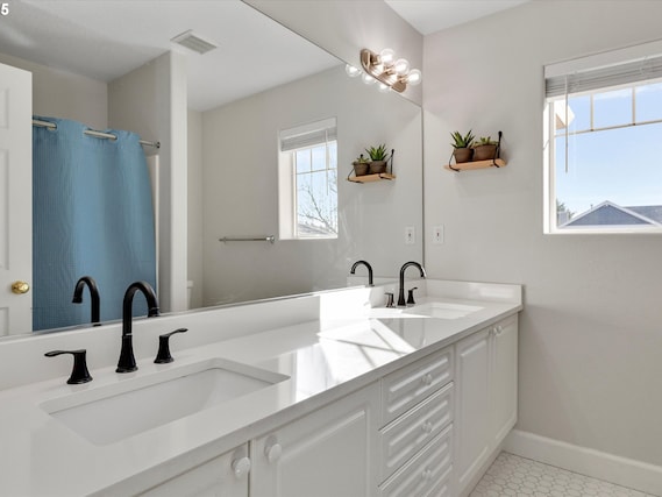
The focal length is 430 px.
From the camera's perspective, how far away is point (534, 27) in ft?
7.77

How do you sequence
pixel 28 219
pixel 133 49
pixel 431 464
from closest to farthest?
pixel 28 219, pixel 133 49, pixel 431 464

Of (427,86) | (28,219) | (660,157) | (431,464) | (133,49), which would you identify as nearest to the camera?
(28,219)

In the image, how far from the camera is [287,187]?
182 centimetres

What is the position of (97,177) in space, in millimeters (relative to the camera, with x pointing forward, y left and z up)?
(1151, 630, 191)

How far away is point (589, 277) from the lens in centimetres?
223

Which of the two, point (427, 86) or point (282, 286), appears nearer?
point (282, 286)

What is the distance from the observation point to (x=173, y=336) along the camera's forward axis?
1336mm

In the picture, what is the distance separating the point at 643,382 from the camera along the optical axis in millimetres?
2110

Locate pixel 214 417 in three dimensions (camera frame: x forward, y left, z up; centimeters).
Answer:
(84, 23, -33)

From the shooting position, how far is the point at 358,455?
45.9 inches

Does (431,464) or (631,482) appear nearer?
(431,464)

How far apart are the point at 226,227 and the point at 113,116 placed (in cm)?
49

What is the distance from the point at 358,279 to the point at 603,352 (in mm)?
1303

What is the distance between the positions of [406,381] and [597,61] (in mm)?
1956

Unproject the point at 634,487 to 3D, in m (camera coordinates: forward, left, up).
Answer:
(2.12, -1.49, -1.17)

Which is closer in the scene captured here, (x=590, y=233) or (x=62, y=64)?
(x=62, y=64)

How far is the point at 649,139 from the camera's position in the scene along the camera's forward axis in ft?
7.01

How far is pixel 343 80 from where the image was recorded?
2.14m

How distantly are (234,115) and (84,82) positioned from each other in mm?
531

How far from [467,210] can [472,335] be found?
0.98m

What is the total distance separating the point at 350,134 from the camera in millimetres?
2200

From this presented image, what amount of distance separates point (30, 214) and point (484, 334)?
178 centimetres
